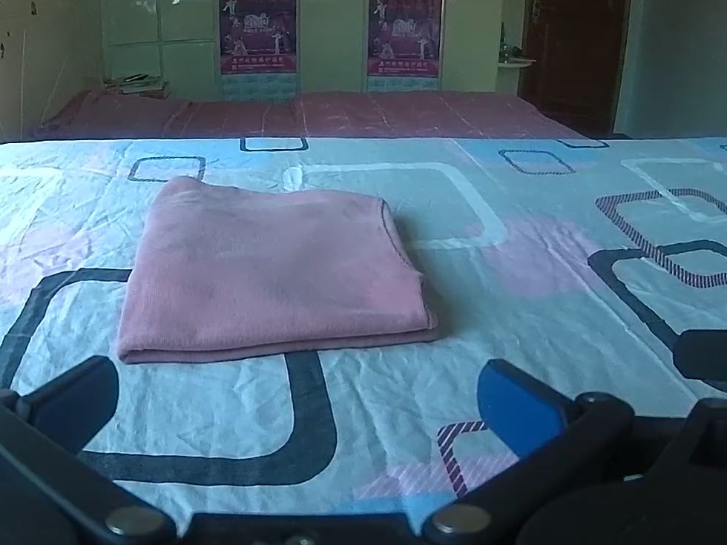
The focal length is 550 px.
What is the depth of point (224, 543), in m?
0.057
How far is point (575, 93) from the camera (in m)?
3.381
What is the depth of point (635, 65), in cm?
325.5
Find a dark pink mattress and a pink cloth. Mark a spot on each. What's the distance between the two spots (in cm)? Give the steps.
Dark pink mattress: pixel (97, 114), depth ~ 195.8 cm
Pink cloth: pixel (237, 275), depth ~ 45.7 cm
Offset across the image ~ 86.3 cm
Depth offset = 195.8 - 45.7 = 150.1 cm
Total distance = sqrt(offset across the image**2 + depth offset**2) = sqrt(86.3**2 + 150.1**2) = 173.1 cm
